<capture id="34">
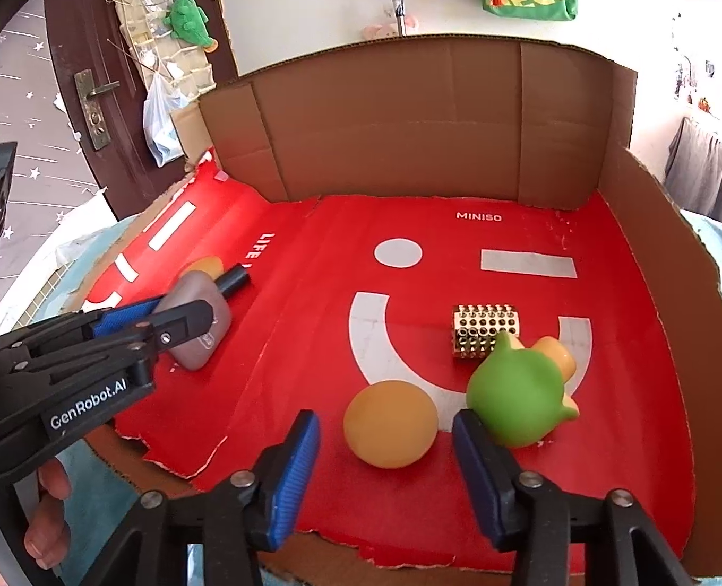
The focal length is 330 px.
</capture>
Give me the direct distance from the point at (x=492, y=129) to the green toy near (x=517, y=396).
The Euclidean distance from the point at (x=492, y=129) to the green toy near (x=517, y=396) measures 0.195 m.
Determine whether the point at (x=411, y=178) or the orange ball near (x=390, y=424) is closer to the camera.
From the camera's viewpoint, the closer of the point at (x=411, y=178) and the orange ball near (x=390, y=424) is the orange ball near (x=390, y=424).
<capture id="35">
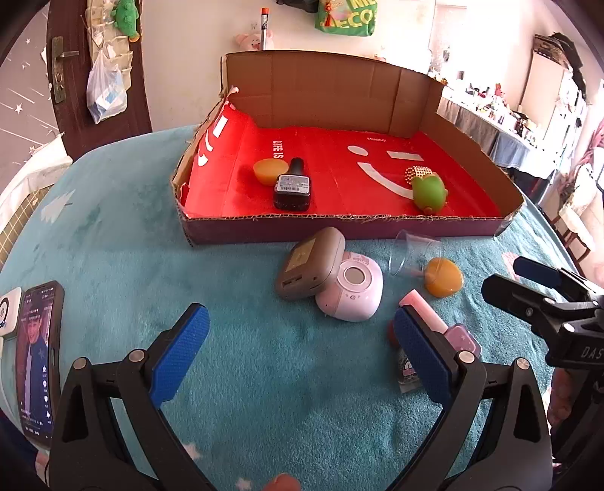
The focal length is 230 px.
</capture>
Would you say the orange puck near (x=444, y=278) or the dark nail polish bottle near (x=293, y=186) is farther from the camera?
Depth comparison of the orange puck near (x=444, y=278) and the dark nail polish bottle near (x=293, y=186): the farther is the dark nail polish bottle.
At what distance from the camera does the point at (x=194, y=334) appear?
The point at (x=194, y=334) appears at a camera distance of 0.092 m.
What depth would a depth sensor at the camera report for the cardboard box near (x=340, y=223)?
Measured from the camera, the cardboard box near (x=340, y=223) is 0.170 m away.
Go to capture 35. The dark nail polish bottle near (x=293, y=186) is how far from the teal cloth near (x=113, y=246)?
As the crow flies, the teal cloth near (x=113, y=246) to the dark nail polish bottle near (x=293, y=186) is 0.190 m.
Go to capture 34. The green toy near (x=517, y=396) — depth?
The distance from the camera to the green toy near (x=517, y=396) comes out to 0.102 m.
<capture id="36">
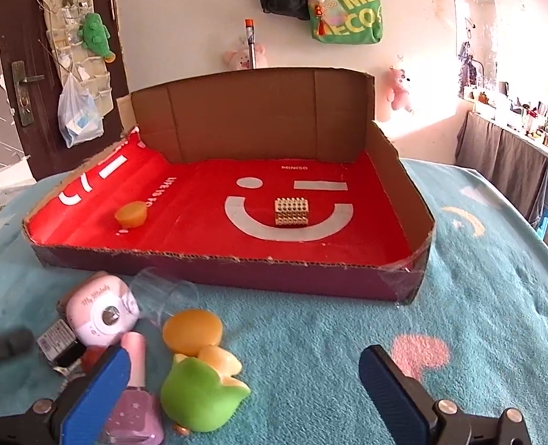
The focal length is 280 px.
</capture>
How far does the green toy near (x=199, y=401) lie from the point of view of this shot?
In this image, the depth of the green toy near (x=199, y=401) is roughly 0.107 m.
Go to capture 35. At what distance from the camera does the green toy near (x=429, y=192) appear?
The distance between the lens and the green toy near (x=429, y=192) is 0.221 m.
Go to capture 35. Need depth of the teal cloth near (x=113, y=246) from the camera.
The teal cloth near (x=113, y=246) sits 0.176 m from the camera.
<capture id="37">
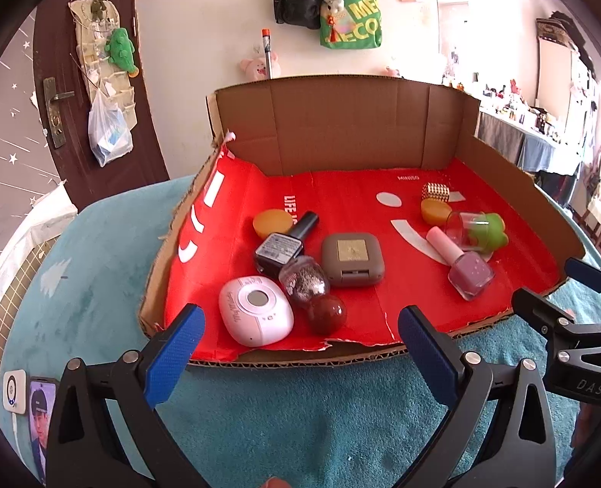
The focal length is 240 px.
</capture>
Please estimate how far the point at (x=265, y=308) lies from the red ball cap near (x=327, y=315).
The point at (x=265, y=308) and the red ball cap near (x=327, y=315) sit about 0.039 m from each other.
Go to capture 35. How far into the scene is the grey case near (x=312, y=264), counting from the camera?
In camera coordinates, the grey case near (x=312, y=264) has a depth of 0.139 m.
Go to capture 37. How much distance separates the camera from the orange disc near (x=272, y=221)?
The orange disc near (x=272, y=221) sits 0.220 m from the camera.
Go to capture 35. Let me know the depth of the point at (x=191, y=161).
The point at (x=191, y=161) sits 0.171 m from the camera.
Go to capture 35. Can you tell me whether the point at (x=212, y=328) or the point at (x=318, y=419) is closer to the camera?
Of the point at (x=212, y=328) and the point at (x=318, y=419), the shallower in depth is the point at (x=318, y=419).
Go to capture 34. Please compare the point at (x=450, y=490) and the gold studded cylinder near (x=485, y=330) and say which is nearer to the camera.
Between the point at (x=450, y=490) and the gold studded cylinder near (x=485, y=330), the one closer to the camera is the point at (x=450, y=490).
